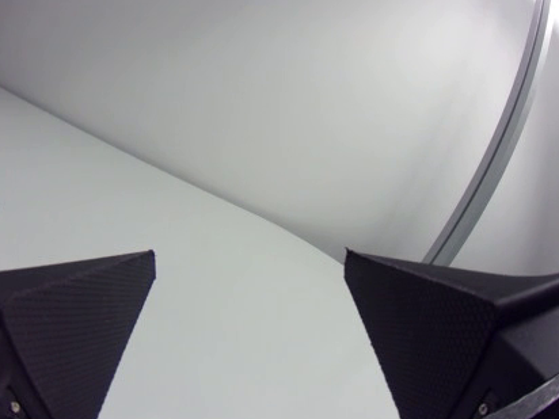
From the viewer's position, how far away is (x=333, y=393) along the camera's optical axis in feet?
1.177

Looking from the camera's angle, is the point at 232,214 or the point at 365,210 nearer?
the point at 232,214

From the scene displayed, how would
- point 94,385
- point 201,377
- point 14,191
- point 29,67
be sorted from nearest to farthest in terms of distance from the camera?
point 94,385 → point 201,377 → point 14,191 → point 29,67

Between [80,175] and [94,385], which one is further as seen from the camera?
[80,175]

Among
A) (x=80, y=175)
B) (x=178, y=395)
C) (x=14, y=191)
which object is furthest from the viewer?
(x=80, y=175)

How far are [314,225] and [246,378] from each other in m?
0.587

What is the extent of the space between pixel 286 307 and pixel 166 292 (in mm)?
209

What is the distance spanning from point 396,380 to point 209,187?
76.2cm

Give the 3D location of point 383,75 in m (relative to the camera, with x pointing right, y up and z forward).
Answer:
(0.281, 0.347, 0.730)

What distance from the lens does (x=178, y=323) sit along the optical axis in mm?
348

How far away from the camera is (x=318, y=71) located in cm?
71.2

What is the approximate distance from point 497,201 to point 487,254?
0.212 metres

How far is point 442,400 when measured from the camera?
0.056m

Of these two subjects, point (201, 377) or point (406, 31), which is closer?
point (201, 377)

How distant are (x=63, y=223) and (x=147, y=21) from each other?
551 mm

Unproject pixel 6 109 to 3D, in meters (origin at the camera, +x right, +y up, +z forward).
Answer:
(-0.689, 0.237, 0.521)

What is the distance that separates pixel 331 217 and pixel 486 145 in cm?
57.9

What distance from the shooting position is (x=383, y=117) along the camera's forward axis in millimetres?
773

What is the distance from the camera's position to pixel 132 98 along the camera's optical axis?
0.687m

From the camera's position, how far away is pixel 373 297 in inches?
3.78

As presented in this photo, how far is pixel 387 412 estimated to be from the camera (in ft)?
1.176

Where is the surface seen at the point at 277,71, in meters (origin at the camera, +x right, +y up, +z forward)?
(-0.001, 0.337, 0.703)

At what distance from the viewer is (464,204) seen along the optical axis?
0.650m
